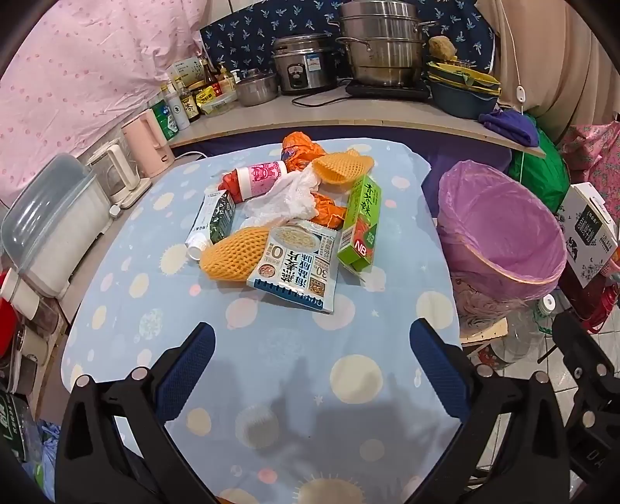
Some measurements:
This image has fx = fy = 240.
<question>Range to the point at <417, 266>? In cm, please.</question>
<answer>28.6</answer>
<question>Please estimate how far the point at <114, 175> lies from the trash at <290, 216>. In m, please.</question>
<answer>0.882</answer>
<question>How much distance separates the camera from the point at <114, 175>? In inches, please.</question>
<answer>26.5</answer>
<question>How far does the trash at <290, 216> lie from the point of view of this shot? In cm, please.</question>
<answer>30.7</answer>
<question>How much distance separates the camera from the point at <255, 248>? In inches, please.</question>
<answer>10.9</answer>
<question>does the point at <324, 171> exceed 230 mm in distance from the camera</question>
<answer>yes</answer>
